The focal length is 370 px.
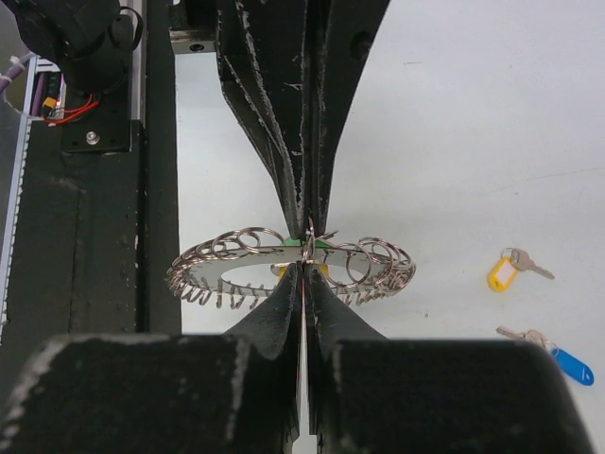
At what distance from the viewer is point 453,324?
385 mm

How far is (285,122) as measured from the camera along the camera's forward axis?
4.96 inches

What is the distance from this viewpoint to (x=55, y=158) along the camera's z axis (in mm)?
402

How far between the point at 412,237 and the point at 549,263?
16.3 centimetres

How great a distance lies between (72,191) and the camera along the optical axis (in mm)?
391

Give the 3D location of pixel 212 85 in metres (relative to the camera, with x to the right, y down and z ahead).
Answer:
(-0.118, -0.179, 0.458)

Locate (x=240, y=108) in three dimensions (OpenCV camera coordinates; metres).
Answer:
(-0.030, -0.054, 0.166)

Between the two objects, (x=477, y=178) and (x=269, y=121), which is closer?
(x=269, y=121)

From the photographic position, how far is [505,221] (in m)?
0.433

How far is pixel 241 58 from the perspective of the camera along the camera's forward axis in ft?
0.473

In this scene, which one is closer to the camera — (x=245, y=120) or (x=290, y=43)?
(x=290, y=43)

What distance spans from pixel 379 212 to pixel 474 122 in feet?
0.621

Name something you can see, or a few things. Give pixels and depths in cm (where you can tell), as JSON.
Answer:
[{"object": "keyring", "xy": [227, 268]}, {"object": "yellow-tag key", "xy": [505, 270], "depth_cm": 40.7}, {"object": "blue-tag key", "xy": [564, 362]}]

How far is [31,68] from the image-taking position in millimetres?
440

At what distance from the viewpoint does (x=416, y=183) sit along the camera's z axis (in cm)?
43.8

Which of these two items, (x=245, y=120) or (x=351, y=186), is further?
(x=351, y=186)

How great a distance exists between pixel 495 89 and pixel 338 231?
1.015 ft

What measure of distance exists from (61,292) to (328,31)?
0.368m
